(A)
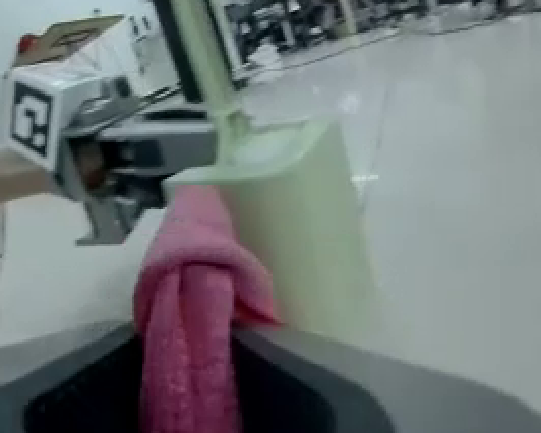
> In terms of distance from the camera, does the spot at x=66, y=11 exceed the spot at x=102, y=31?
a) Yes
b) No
a
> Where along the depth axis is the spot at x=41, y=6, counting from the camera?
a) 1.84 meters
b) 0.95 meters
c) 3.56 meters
a
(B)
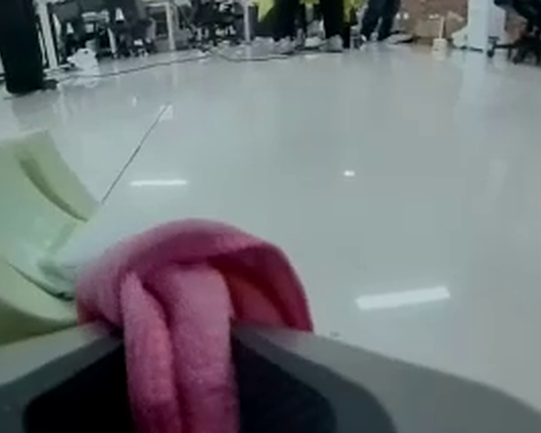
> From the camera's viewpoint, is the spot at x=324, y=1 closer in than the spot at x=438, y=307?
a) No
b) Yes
a
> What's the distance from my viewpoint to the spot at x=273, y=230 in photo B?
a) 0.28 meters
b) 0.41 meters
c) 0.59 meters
a
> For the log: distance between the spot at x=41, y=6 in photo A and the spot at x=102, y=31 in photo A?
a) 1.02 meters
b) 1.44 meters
a
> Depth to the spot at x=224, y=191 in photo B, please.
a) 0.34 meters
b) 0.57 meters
a
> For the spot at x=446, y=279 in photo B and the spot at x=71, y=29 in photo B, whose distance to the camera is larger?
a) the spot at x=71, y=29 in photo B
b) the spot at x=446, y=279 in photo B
a
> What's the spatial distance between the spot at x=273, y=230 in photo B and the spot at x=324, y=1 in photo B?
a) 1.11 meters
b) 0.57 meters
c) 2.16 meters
c
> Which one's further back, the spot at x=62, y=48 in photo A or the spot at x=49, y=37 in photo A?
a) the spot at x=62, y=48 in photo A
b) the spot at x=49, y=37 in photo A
a
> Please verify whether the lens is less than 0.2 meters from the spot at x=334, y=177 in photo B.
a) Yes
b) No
b
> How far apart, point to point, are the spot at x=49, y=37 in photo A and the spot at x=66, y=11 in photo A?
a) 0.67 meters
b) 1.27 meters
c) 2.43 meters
b
